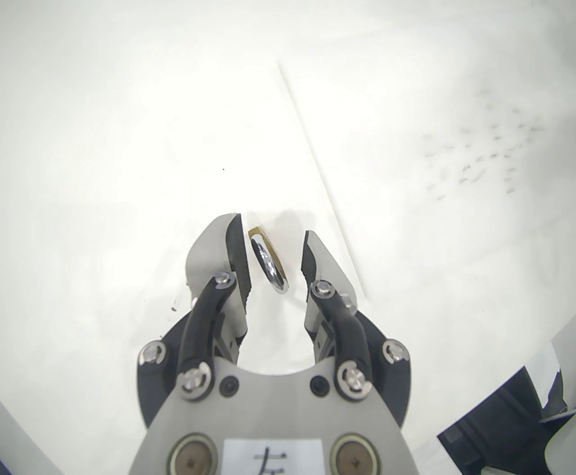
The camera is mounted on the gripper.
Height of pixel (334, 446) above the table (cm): 12
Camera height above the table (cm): 17
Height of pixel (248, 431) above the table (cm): 12
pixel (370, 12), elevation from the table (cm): 0
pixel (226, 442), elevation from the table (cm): 12
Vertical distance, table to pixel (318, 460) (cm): 13
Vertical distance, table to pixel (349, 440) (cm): 12
